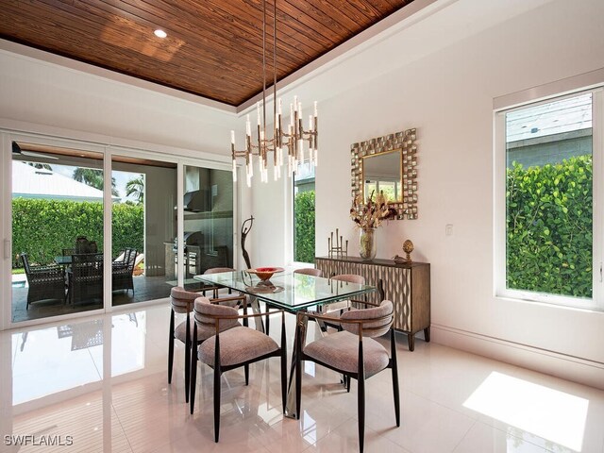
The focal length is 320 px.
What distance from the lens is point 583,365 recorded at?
8.41 ft

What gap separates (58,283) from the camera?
4.33 meters

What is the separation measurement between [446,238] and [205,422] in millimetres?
2831

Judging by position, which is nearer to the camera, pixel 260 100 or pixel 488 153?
pixel 488 153

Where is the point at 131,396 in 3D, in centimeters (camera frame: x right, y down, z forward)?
(-129, 129, 240)

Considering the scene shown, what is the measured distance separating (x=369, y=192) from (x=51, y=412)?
3.71 m

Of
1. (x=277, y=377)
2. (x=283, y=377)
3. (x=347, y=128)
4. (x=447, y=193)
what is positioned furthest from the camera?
(x=347, y=128)

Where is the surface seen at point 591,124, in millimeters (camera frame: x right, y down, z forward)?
(2384, -844, 2615)

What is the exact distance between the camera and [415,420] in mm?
2090

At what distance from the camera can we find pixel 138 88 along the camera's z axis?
4.33 meters

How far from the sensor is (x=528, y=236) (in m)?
2.96

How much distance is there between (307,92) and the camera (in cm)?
446

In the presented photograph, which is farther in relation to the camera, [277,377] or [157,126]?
[157,126]

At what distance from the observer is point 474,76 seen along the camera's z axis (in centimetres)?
320

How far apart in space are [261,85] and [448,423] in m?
4.47

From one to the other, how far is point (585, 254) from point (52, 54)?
5739 mm

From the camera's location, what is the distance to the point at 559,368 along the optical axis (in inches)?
106

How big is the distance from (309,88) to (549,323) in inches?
148

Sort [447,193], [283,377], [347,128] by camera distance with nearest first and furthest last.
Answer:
[283,377] < [447,193] < [347,128]

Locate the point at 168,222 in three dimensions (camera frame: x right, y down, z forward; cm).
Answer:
(-225, -7, 536)

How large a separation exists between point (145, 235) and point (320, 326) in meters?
3.58

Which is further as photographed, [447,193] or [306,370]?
[447,193]

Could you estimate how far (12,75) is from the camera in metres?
3.87
